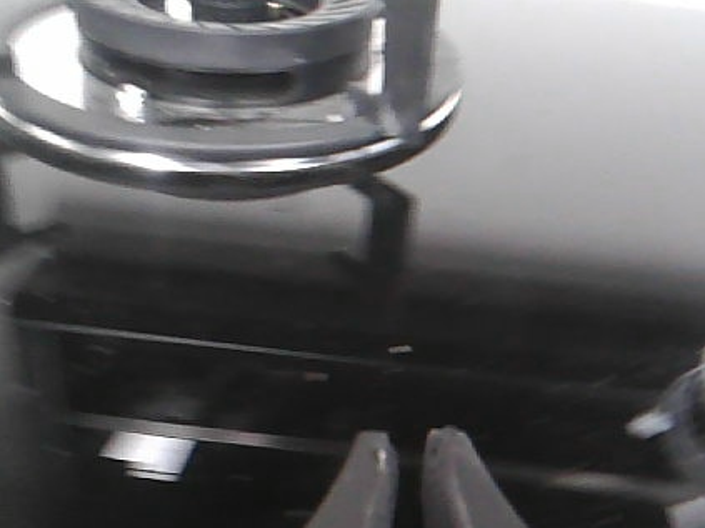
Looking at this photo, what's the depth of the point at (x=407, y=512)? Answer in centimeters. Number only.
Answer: 16.6
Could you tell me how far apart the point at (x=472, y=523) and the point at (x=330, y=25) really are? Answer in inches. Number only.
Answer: 9.7
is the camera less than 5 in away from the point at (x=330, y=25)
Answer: No
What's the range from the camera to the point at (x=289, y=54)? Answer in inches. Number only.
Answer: 11.7
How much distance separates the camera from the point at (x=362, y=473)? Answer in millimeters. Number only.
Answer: 97
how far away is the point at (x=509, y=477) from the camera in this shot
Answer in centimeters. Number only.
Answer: 17.4
